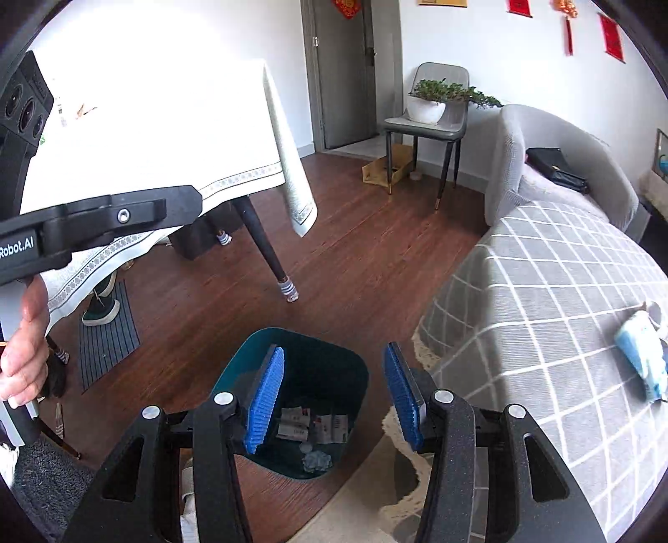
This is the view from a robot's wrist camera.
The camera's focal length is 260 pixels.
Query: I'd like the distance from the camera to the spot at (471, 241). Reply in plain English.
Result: The spot at (471, 241) appears at a camera distance of 104.0 centimetres.
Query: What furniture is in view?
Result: There is an armchair, a chair with dark legs, a table with a white cloth, and something covered by a grey checked cloth.
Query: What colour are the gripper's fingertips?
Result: The gripper's fingertips are blue.
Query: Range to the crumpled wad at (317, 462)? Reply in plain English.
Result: The z-distance from the camera to the crumpled wad at (317, 462) is 46.0 centimetres.
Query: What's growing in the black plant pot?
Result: The pot is white; it holds a leafy green plant.
